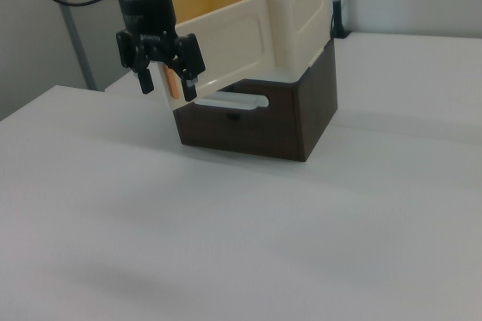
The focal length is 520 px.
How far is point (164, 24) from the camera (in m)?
0.756
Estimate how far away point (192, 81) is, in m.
0.801
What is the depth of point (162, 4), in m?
0.745
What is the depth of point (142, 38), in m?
0.793
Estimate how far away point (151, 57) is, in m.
0.804
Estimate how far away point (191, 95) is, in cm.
80.5
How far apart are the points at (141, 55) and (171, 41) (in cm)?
6.6
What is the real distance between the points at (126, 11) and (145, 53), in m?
0.077
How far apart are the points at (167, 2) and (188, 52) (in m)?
0.077
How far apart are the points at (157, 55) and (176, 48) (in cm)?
2.9
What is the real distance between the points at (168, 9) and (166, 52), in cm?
6.3
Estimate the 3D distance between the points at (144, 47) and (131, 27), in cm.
4.1
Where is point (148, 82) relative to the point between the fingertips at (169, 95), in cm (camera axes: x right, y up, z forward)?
-3.8, 2.3, 1.6
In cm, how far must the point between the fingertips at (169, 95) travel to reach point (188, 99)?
5.0
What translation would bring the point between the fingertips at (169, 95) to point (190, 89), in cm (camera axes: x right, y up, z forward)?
3.9, 0.5, -4.2
